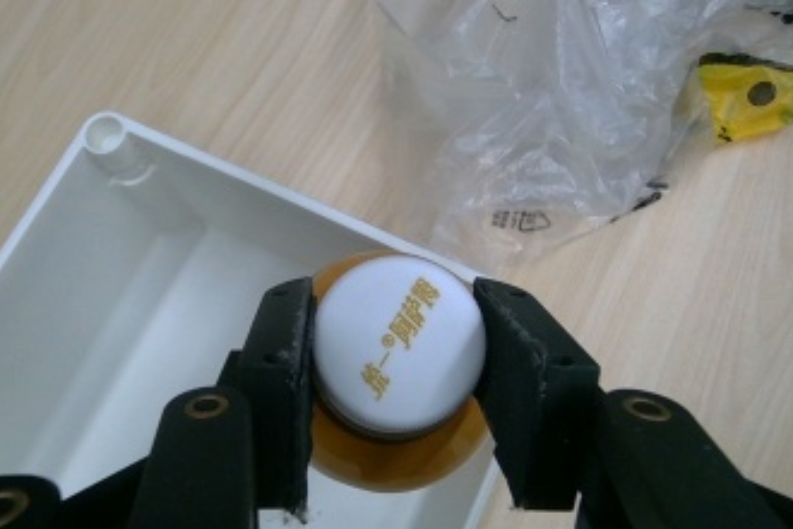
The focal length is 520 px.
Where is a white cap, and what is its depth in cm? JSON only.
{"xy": [400, 337], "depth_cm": 9.1}
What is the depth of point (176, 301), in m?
0.271
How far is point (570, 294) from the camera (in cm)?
26.1
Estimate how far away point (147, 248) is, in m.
0.272
